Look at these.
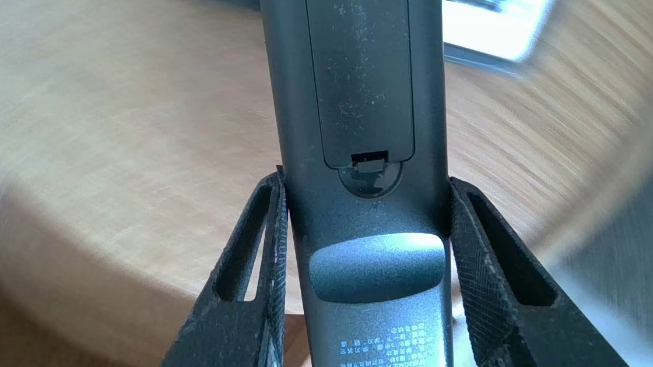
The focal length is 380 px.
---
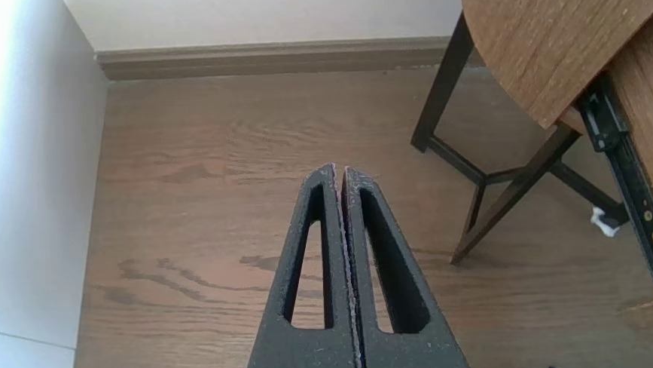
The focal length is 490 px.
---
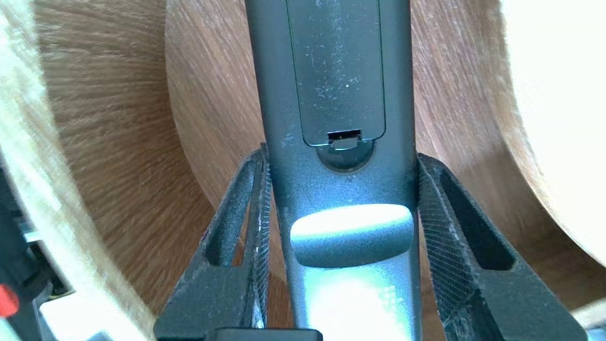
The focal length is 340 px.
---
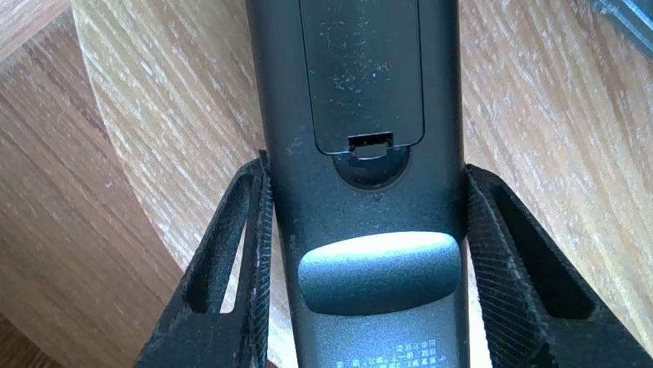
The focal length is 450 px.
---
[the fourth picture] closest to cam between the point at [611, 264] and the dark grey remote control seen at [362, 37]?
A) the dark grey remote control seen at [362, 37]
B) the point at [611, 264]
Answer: A
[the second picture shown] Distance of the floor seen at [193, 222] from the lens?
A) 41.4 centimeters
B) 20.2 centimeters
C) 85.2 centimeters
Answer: C
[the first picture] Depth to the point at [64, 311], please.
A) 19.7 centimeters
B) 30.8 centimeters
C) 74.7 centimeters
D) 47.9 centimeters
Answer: B
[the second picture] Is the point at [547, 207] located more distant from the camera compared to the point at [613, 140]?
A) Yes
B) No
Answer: A
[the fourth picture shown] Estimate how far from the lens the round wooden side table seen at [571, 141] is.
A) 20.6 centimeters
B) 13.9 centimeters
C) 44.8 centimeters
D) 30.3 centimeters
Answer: B
